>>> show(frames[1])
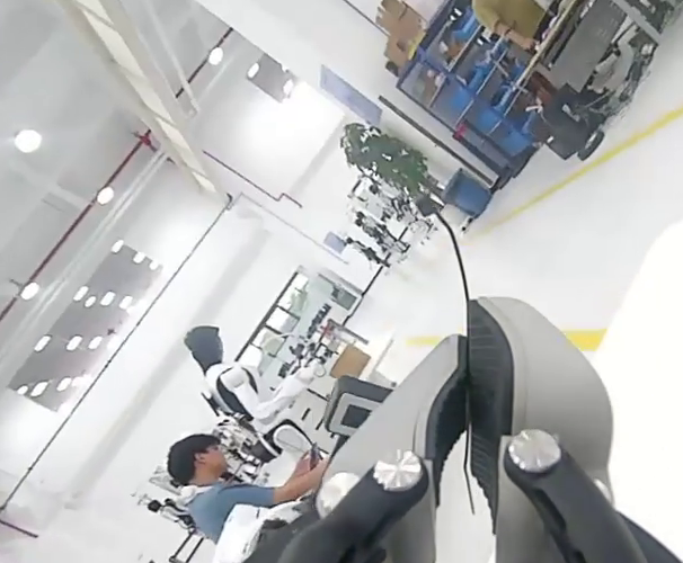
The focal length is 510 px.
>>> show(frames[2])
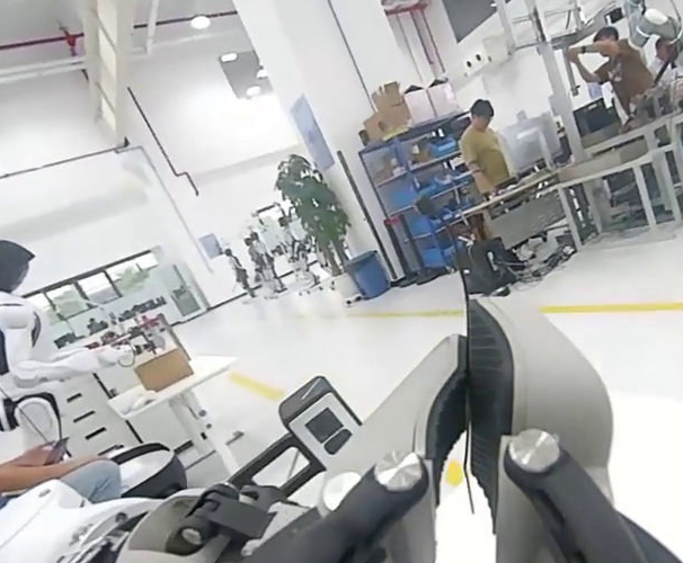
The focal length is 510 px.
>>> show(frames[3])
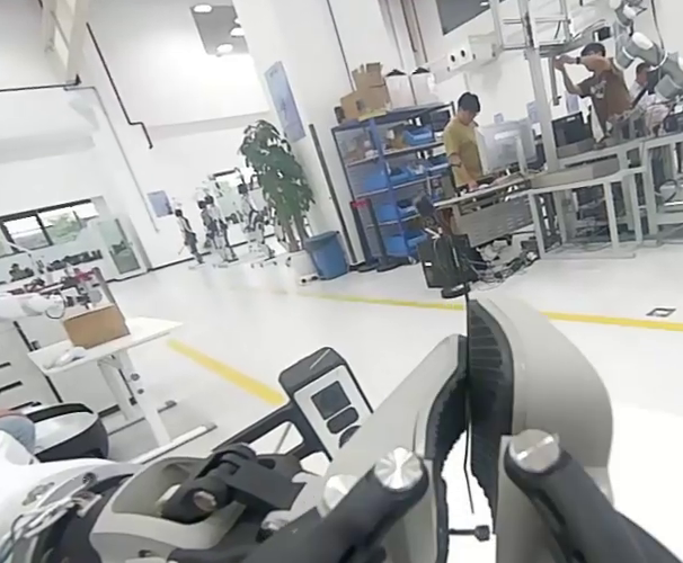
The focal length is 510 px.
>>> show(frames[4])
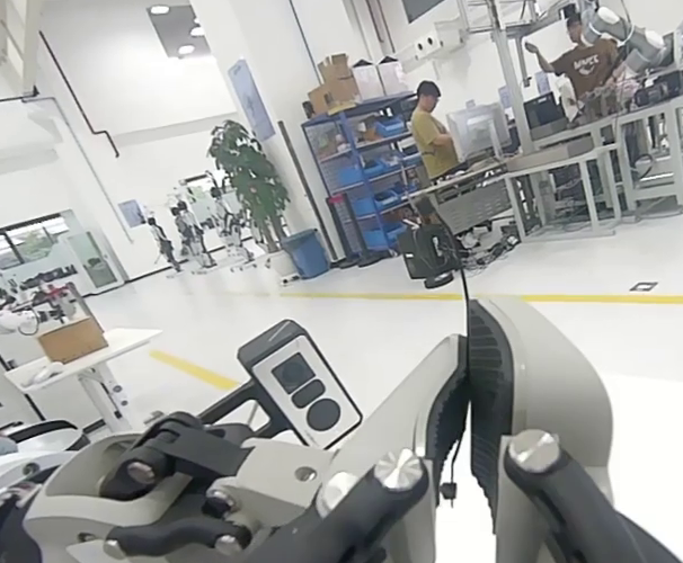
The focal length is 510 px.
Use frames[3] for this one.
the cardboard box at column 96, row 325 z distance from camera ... 2.93 meters
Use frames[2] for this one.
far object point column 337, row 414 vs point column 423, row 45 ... point column 423, row 45
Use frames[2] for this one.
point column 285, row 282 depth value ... 7.28 meters
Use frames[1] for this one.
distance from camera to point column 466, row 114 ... 5.06 meters
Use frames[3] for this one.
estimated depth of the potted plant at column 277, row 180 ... 6.01 meters
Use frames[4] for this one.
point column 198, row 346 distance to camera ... 4.67 meters
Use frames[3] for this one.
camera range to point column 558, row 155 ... 4.15 meters
